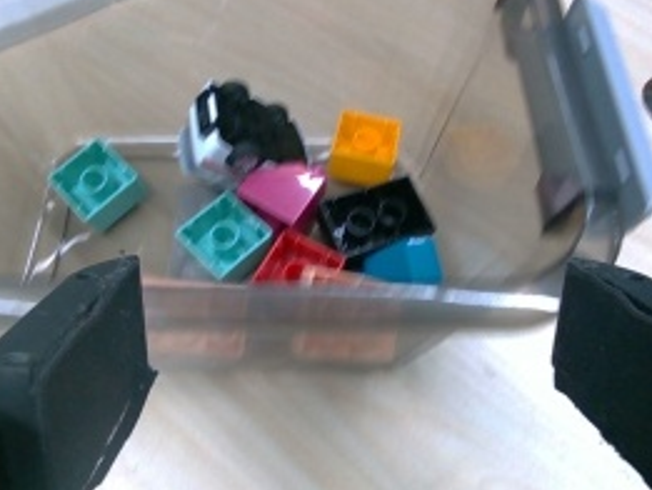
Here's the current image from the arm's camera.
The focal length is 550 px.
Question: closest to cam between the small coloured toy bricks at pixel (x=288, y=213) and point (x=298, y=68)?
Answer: I'd say the small coloured toy bricks at pixel (x=288, y=213).

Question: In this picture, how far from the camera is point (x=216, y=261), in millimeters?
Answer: 249 millimeters or so.

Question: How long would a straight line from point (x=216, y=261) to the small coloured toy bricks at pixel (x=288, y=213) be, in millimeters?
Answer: Roughly 41 millimeters in a straight line.

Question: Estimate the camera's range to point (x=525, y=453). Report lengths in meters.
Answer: Estimated at 0.240 meters.

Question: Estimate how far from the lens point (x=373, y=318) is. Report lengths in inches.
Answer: 5.0 inches.

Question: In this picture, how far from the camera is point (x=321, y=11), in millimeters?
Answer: The depth is 337 millimeters.

